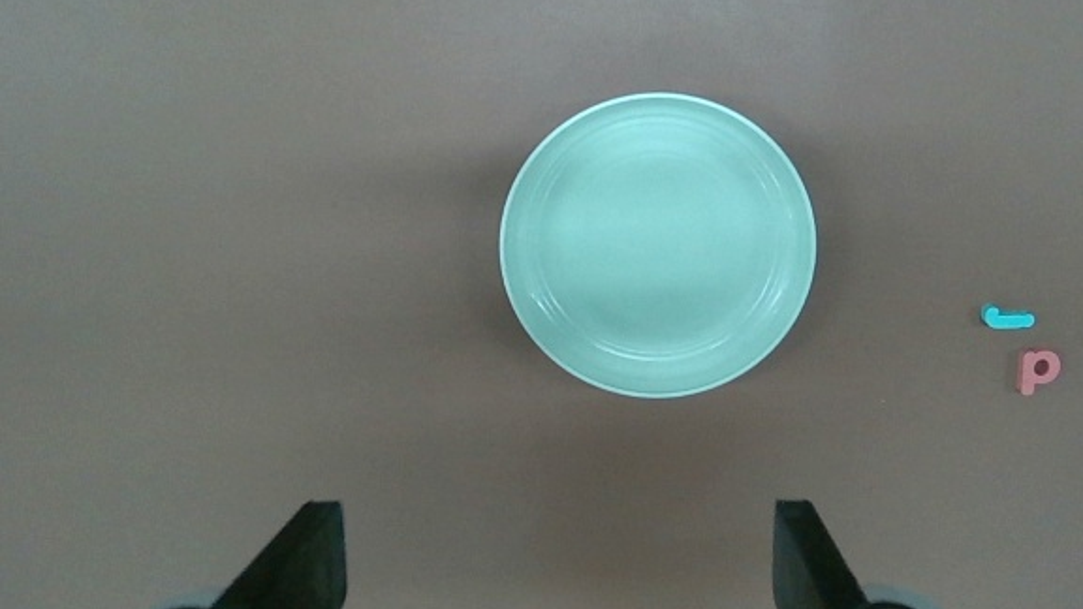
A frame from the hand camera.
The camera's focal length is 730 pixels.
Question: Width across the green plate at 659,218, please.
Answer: 19.6 cm

